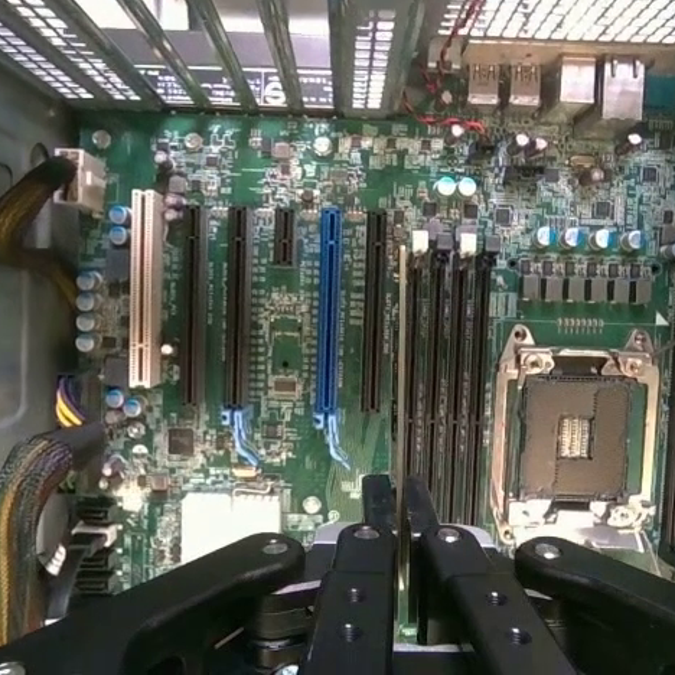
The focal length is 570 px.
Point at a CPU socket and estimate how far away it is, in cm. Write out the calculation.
Pixel: (577, 437)
Edge pixels: (493, 434), (655, 440)
Size in pixels = √((655 - 493)² + (440 - 434)²) = 162 px
True size ≈ 7.6 cm
Depth = focal length · true size / size in pixels = 570 · 7.6 / 162 = 26.7 cm
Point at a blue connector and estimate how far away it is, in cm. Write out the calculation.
Pixel: (329, 307)
Edge pixels: (324, 210), (332, 458)
Size in pixels = √((332 - 324)² + (458 - 210)²) = 248 px
True size ≈ 10.7 cm
Depth = focal length · true size / size in pixels = 570 · 10.7 / 248 = 24.6 cm
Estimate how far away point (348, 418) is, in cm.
26.0
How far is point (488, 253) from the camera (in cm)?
24.0
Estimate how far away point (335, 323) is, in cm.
25.1
